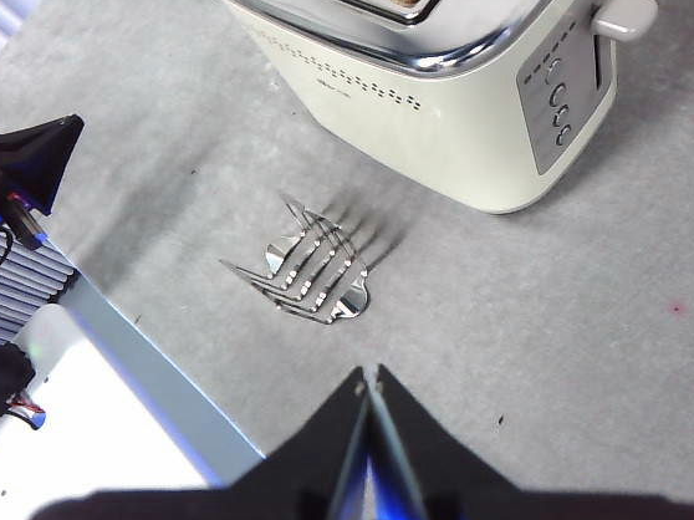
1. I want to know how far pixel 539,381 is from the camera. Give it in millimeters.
around 367 millimeters
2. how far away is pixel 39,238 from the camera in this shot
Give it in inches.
around 20.3 inches
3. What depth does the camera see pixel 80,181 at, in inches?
around 25.6 inches
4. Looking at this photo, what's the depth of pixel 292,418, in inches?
around 17.0 inches
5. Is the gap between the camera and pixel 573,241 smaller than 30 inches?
yes
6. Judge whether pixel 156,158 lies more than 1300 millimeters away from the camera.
no
